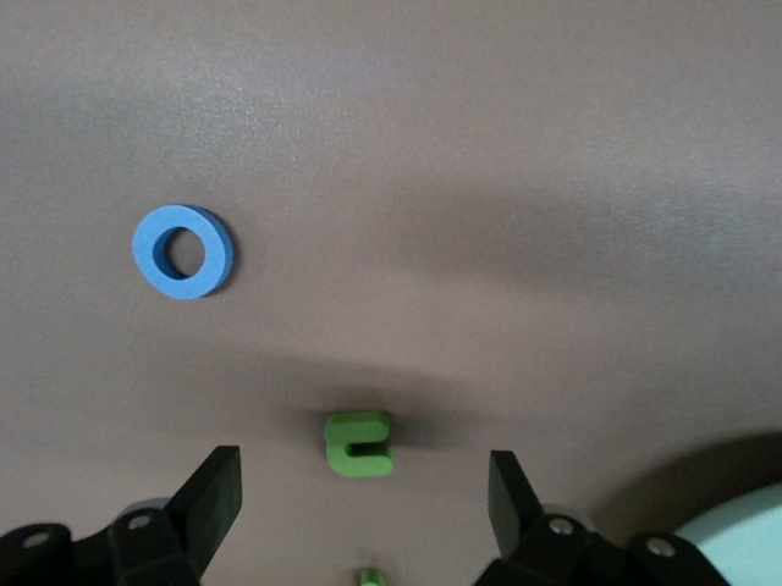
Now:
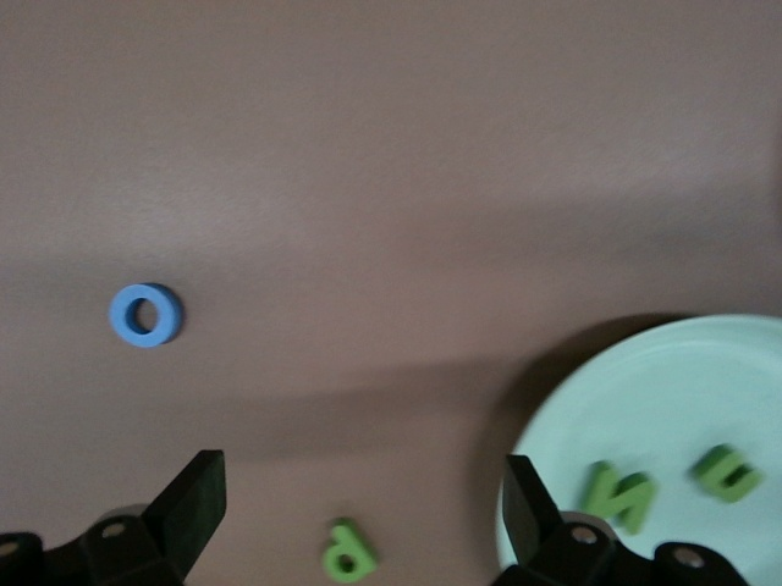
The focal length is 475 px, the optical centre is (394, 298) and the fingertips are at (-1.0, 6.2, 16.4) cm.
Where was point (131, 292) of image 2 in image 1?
[171, 215]
